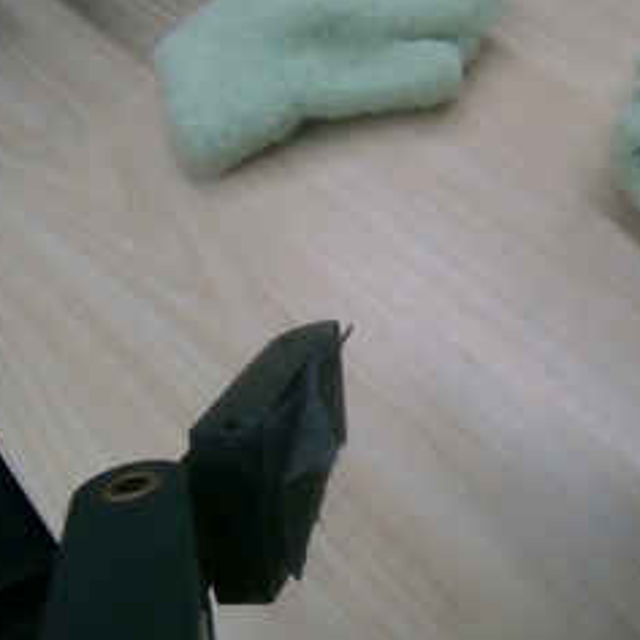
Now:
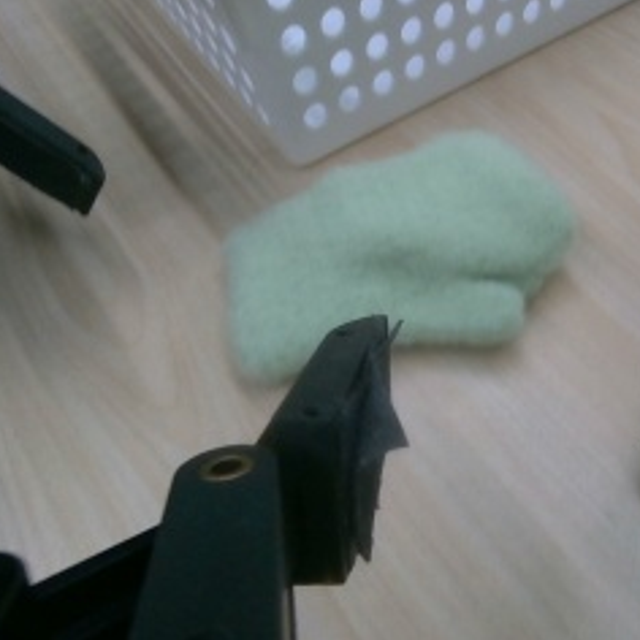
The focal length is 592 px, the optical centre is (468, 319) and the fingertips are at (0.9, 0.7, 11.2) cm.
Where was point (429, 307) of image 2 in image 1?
[367, 73]
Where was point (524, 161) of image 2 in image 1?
out of view
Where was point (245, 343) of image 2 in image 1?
[187, 125]
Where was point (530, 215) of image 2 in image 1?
out of view
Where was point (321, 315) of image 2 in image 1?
[261, 89]
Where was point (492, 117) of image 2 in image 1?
out of view
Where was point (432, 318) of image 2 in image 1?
[372, 83]
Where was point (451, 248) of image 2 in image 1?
[380, 8]
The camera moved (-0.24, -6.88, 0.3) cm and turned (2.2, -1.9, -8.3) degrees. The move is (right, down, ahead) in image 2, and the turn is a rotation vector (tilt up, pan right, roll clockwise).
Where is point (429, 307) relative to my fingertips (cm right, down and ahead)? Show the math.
Same point in image 1: (367, 73)
Lens distortion: small
Corrected for the turn = (367, 73) rotated by (-2.2, 1.9, 8.3) degrees = (423, 90)
Parallax in y = 90 − 307 = -217 px
Pixels from centre = 90 − 319 = -229 px
Depth = (focal length × move down − pixels from centre × move ahead) ÷ parallax = (592 × (-6.88) − (-229) × 0.3) ÷ (-217) = (-4072.96 − (-68.7)) ÷ (-217) = -4004.26 ÷ (-217) = 18.5 cm
Right of the camera = (x − centre x) × depth ÷ focal length = (429 − 468) × 18.5 ÷ 592 = -1.2 cm
Down from the camera = (y − centre y) × depth ÷ focal length = (307 − 319) × 18.5 ÷ 592 = -0.4 cm
Offset = (right, down, depth) − fingertips = (-1.2, -0.4, 18.5) − (0.9, 0.7, 11.2) = (-2.1, -1.1, 7.3) cm
Between the fingers? no
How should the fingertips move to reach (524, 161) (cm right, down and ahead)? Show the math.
Same point in image 1: out of view, so can't triangulate
Depth ≈ 19.6 cm
Right of the camera = (x − centre x) × depth ÷ focal length = (524 − 468) × 19.6 ÷ 592 = 1.9 cm
Down from the camera = (y − centre y) × depth ÷ focal length = (161 − 319) × 19.6 ÷ 592 = -5.2 cm
Offset = (right, down, depth) − fingertips = (1.9, -5.2, 19.6) − (0.9, 0.7, 11.2) = (1.0, -5.9, 8.4) cm
Between the fingers? no
